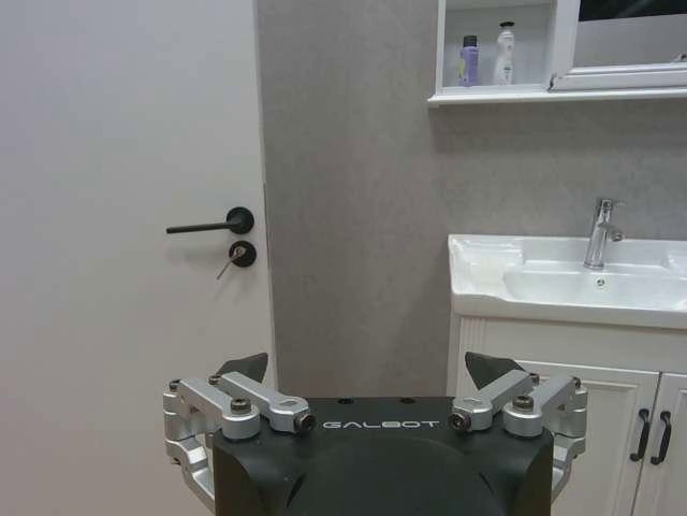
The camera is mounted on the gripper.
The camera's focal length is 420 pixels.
Please compute the straight-line distance between the door handle near (212, 225) and pixel (104, 245).
(1) 16.6 cm
(2) 35.9 cm
(3) 169.1 cm
(4) 78.0 cm
Answer:
1
Please compute the straight-line distance between pixel (446, 190) and pixel (384, 295).
(1) 32.9 cm
(2) 49.9 cm
Answer:
1
Please compute the straight-line distance between pixel (284, 37) and pixel (620, 27).
(1) 141.4 cm
(2) 266.9 cm
(3) 74.9 cm
Answer:
3
Please compute the straight-line distance between pixel (652, 126) and pixel (616, 185).
(1) 9.0 cm
(2) 14.6 cm
Answer:
2
Quick one: depth of the door handle near (212, 225)?
(1) 137.4 cm
(2) 66.5 cm
(3) 32.2 cm
(4) 15.6 cm
Answer:
2
